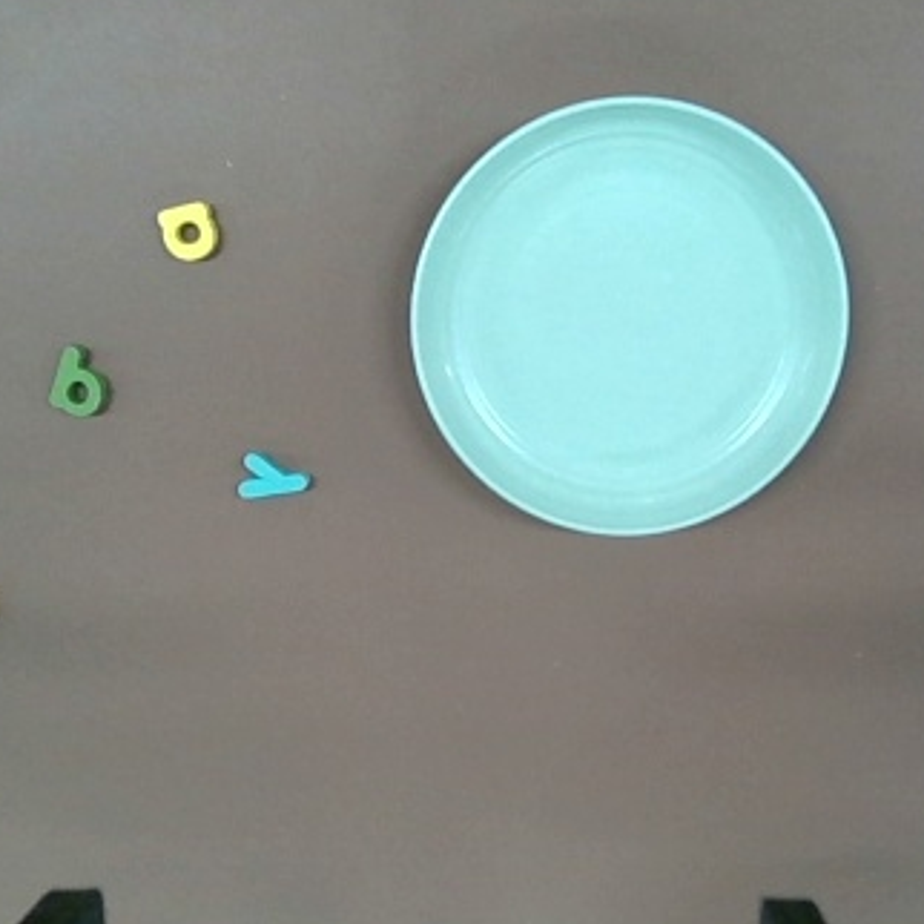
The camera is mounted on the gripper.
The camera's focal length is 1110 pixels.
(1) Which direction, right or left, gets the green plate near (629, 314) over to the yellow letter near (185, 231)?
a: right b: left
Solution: b
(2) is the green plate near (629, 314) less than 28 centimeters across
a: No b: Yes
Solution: b
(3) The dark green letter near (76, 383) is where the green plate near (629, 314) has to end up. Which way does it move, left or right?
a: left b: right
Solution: a
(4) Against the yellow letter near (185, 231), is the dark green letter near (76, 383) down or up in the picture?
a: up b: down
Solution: b
